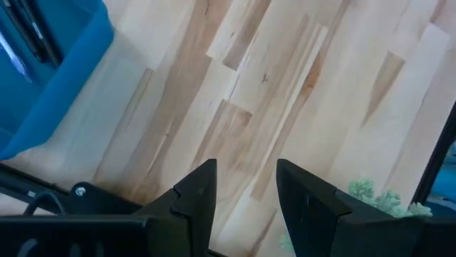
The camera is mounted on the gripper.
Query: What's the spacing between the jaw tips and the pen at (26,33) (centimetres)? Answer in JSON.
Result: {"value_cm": 30.6}
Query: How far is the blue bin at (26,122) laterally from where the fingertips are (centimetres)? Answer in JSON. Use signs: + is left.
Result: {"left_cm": 18.9}
